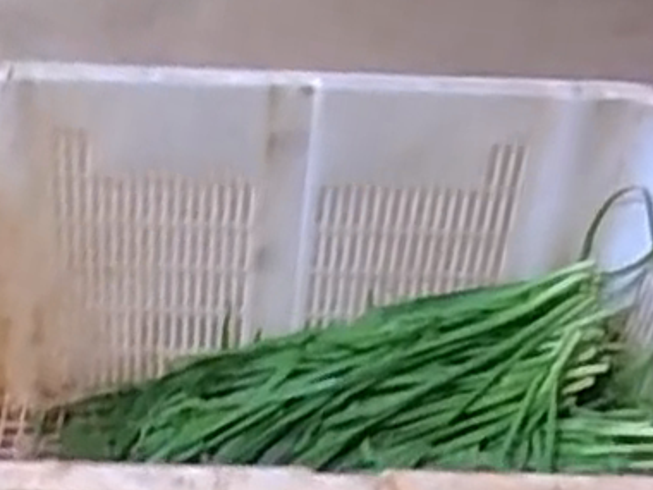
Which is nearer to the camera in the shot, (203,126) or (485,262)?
(203,126)

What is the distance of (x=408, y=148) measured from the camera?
3.295 ft

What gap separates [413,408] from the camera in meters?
0.97

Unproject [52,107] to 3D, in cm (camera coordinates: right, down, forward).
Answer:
(-22.8, -11.5, 94.9)

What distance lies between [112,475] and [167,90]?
440 mm

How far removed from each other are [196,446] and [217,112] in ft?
0.95

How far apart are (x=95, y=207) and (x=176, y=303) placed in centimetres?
13.1

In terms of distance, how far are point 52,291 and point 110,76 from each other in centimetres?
22.4

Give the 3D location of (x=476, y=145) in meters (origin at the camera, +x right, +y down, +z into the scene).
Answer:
(0.127, -0.085, 1.005)

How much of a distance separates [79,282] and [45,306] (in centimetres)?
4.3

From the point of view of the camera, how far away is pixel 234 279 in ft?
3.52

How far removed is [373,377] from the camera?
0.99 meters

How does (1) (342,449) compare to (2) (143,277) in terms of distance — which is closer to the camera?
(1) (342,449)

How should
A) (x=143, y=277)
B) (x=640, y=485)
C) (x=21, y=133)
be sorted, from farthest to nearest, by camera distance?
1. (x=143, y=277)
2. (x=21, y=133)
3. (x=640, y=485)

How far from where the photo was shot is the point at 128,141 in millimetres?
976

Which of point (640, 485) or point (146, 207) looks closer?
point (640, 485)

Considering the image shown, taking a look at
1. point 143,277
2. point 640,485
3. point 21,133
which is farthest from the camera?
point 143,277

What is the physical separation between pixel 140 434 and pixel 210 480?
1.594 ft

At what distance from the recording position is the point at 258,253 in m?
1.06

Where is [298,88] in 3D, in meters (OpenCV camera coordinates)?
(-0.024, -0.129, 0.956)

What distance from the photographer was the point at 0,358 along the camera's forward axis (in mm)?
1084

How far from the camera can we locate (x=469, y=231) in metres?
1.05

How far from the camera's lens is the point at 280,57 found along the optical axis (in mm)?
2218
